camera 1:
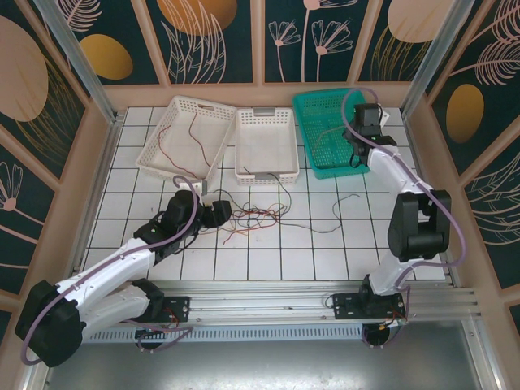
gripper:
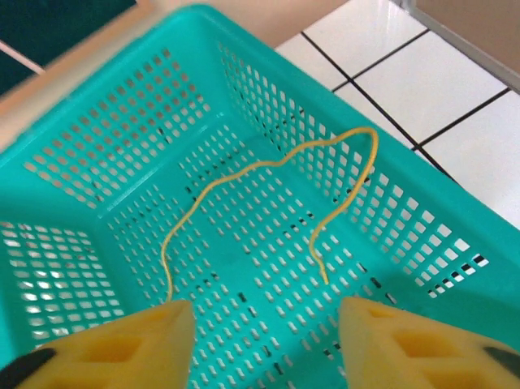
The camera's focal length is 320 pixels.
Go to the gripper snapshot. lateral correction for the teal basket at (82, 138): Left.
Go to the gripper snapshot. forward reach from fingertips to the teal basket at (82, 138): 0.22 meters.
